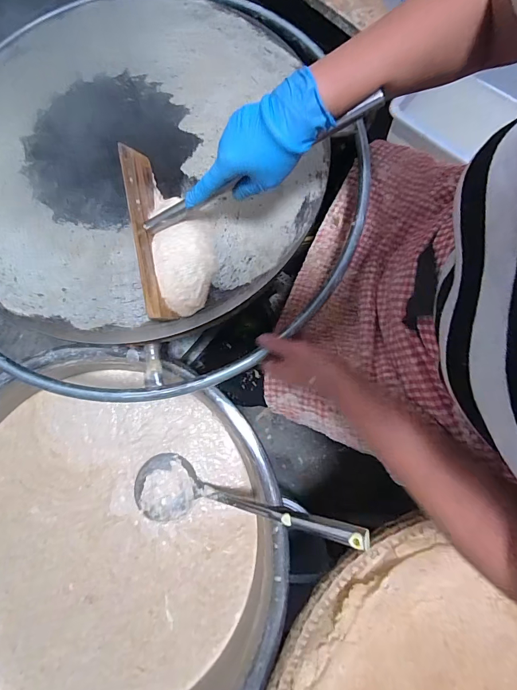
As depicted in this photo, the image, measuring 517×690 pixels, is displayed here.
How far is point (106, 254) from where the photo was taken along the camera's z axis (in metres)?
0.444

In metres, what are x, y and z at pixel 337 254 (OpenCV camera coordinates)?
(0.133, -0.168, 0.600)

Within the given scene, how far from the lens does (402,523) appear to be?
569 mm

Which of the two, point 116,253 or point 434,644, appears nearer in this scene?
point 116,253

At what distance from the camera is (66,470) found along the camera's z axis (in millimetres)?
652

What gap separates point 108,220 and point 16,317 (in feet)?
0.573

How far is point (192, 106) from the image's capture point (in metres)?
0.467

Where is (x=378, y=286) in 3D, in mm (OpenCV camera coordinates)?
(167, -95, 512)

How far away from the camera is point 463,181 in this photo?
11.16 inches

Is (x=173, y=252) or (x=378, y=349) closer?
(x=173, y=252)

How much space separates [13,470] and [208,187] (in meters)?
0.615

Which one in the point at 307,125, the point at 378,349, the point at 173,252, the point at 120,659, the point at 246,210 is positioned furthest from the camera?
the point at 120,659

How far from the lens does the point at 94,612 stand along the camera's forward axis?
0.625 m

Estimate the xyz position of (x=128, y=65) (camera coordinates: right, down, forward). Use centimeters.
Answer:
(-20.5, -44.6, 46.9)

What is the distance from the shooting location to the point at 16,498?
2.085 feet

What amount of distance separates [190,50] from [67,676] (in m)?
0.989

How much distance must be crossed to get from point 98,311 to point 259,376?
0.784 feet

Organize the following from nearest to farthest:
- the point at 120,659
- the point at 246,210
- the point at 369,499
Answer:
the point at 246,210
the point at 120,659
the point at 369,499

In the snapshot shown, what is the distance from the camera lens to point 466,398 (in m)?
0.285

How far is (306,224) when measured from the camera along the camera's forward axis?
45.7 cm

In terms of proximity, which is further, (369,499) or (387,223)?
(369,499)

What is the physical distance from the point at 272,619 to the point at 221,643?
0.135 m

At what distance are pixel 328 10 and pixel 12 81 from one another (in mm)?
536
